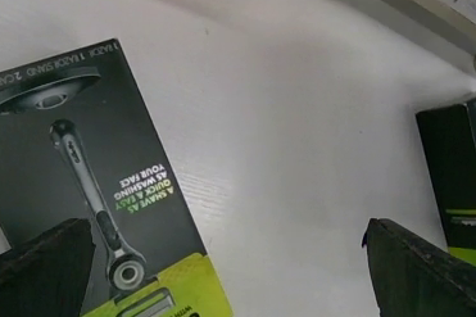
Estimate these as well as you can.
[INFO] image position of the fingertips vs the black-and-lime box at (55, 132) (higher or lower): lower
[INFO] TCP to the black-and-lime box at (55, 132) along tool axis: 0.098 meters
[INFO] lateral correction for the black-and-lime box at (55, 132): left
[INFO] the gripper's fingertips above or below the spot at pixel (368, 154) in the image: below
